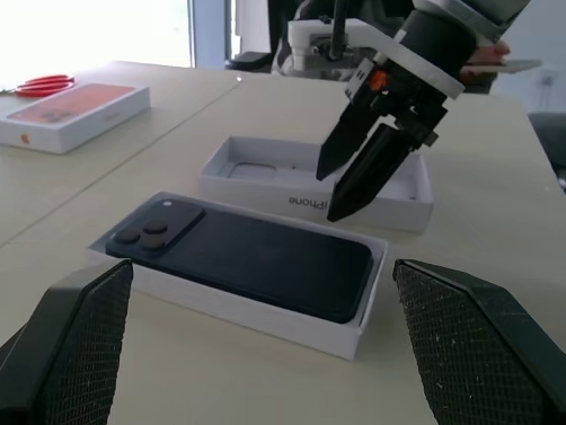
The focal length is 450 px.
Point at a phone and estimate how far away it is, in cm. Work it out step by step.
Location: (254, 249)
Endpoints: (124, 222), (364, 287)
Size in pixels = sqrt((364 - 124)**2 + (287 - 222)**2) = 249 px
Actual size ~ 15.5 cm
Distance = focal length * actual size / size in pixels = 450 * 15.5 / 249 = 28.0 cm
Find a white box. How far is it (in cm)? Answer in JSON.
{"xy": [251, 170], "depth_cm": 41.1}
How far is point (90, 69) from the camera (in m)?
0.767
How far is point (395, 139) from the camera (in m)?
0.276
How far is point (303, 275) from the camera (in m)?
0.248
